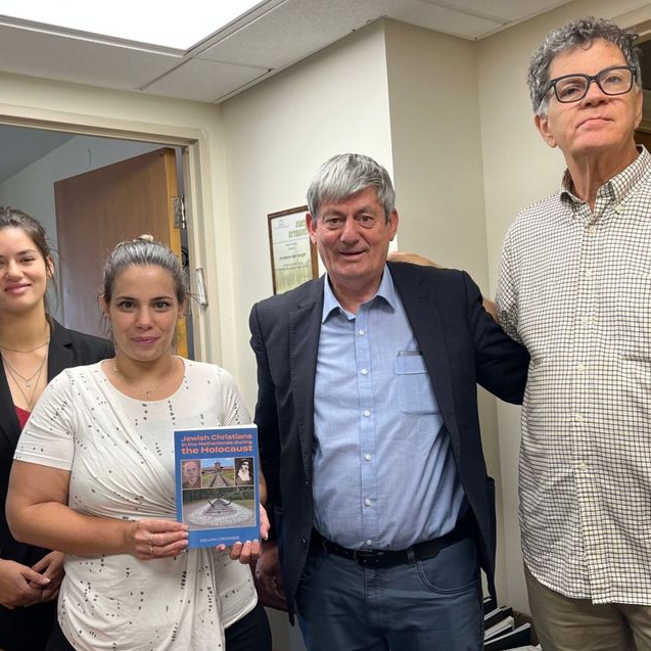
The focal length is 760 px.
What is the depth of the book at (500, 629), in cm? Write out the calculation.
Endpoints: (484, 635), (514, 621)
Actual span ≈ 10.8 cm
Apparent span = sqrt((514 - 484)^2 + (635 - 621)^2) = 33 px
Distance from the camera = focal length * actual span / apparent span = 760 * 10.8 / 33 = 248.7 cm
